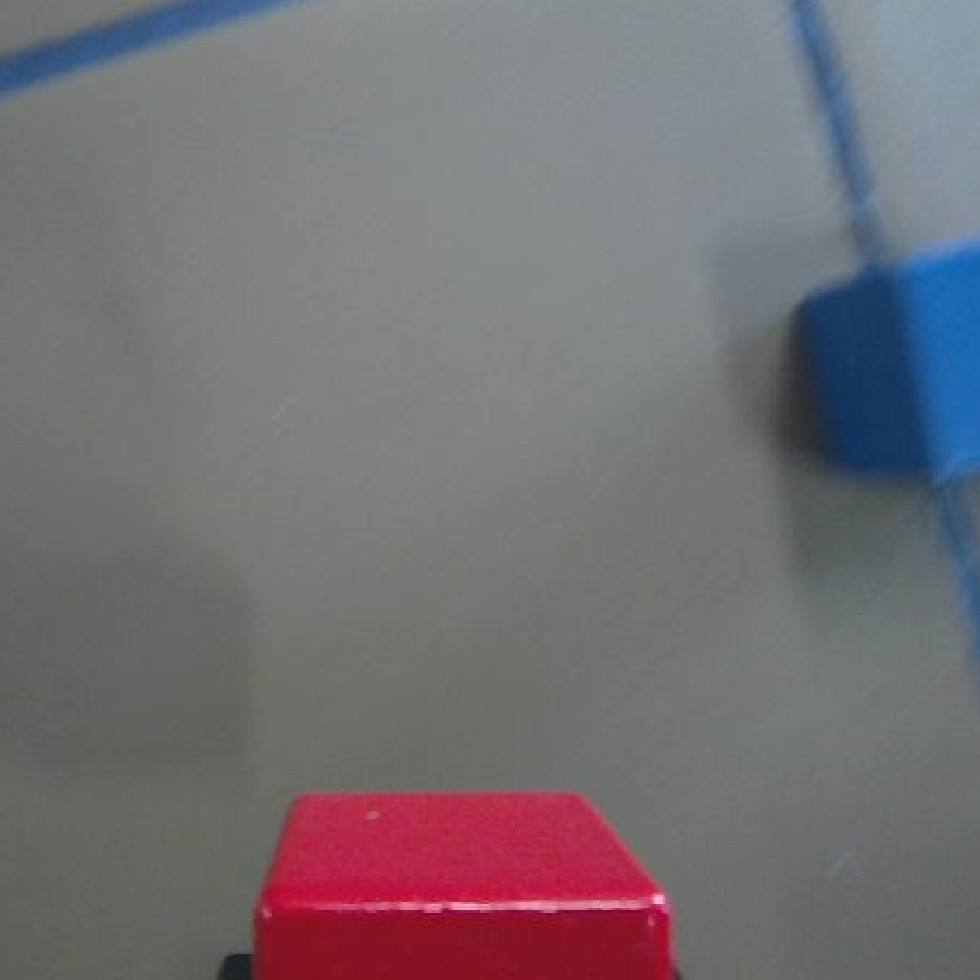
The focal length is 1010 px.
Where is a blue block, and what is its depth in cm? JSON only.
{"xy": [937, 359], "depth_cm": 23.3}
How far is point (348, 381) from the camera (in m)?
0.272
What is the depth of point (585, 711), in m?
0.275
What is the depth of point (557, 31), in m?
0.274
